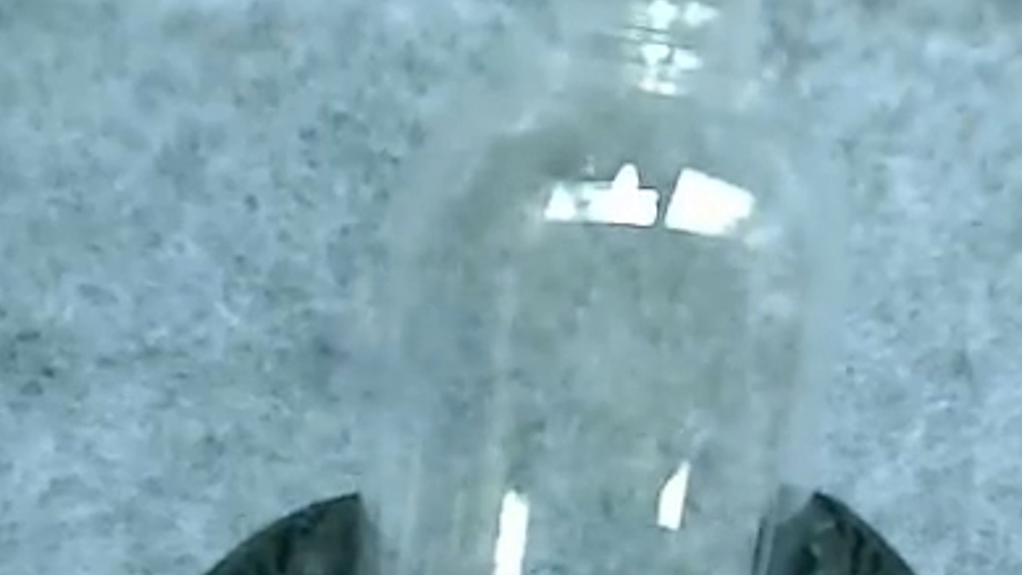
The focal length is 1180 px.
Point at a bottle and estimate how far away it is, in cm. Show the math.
Position in the image: (602, 305)
Edges: (386, 350), (805, 408)
Span in the image = √((805 − 386)² + (408 − 350)²) = 423 px
Actual span ≈ 4.3 cm
Depth = focal length × actual span ÷ span in the image = 1180 × 4.3 ÷ 423 = 12.0 cm
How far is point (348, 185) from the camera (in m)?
0.12
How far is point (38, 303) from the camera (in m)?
0.12
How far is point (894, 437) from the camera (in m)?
0.13
